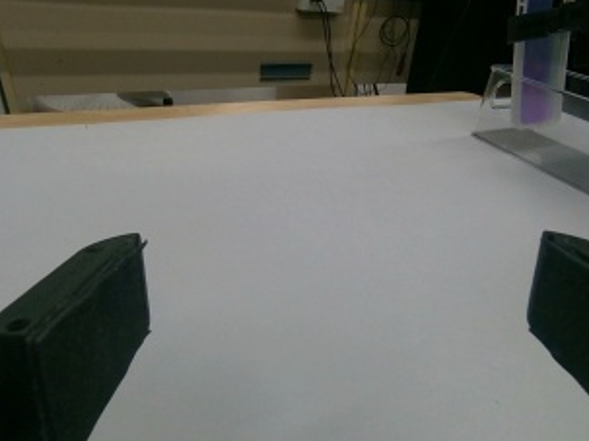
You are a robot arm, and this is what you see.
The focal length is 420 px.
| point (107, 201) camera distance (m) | 0.3 |
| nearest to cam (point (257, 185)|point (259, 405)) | point (259, 405) |
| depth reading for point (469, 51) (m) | 1.4 |
